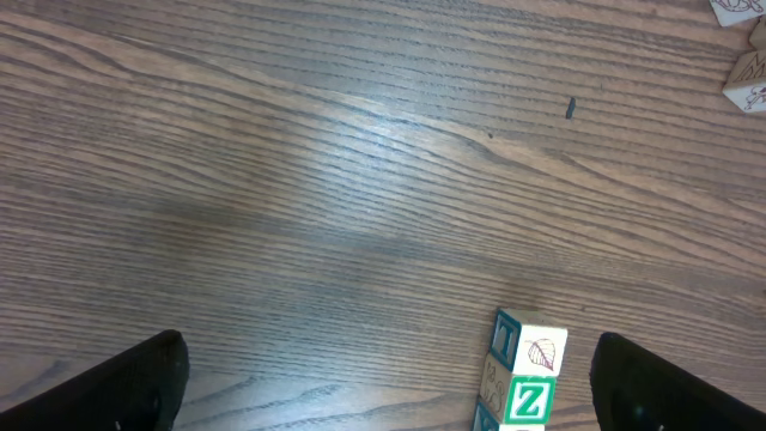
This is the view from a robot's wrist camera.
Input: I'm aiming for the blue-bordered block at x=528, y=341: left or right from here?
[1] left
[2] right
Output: [2]
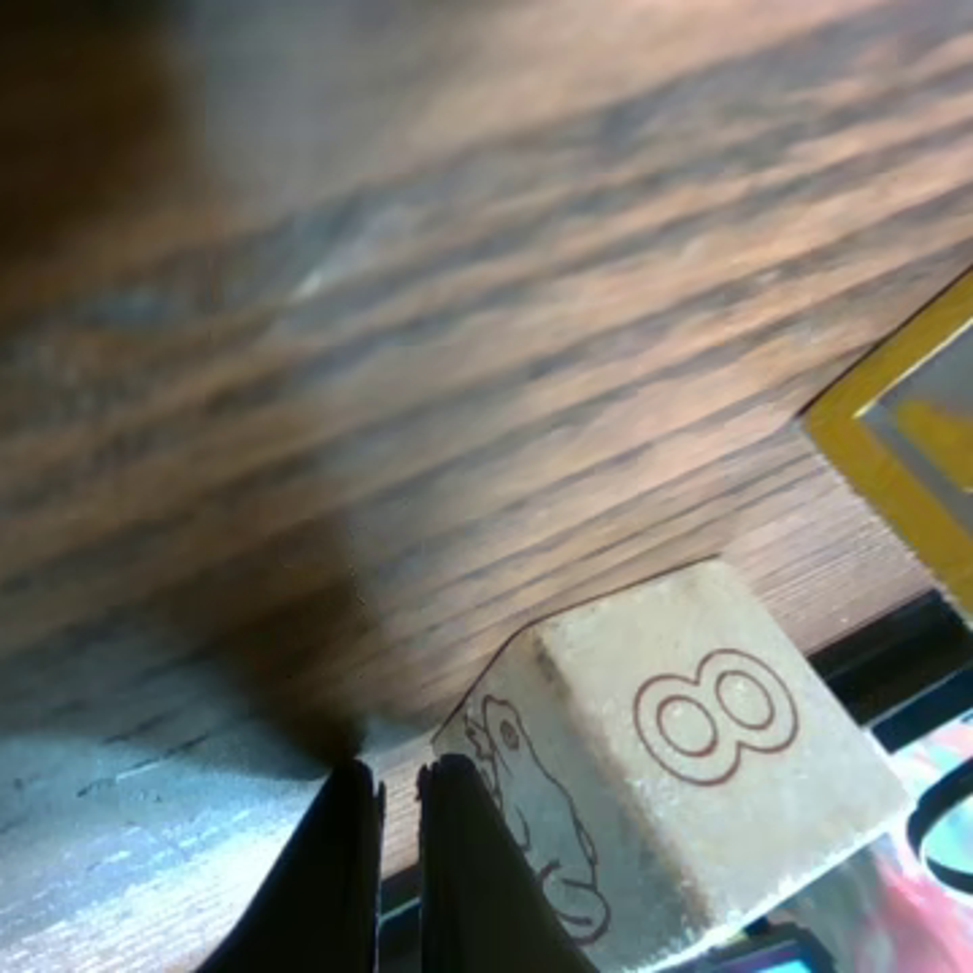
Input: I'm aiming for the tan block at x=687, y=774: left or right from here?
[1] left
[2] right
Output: [2]
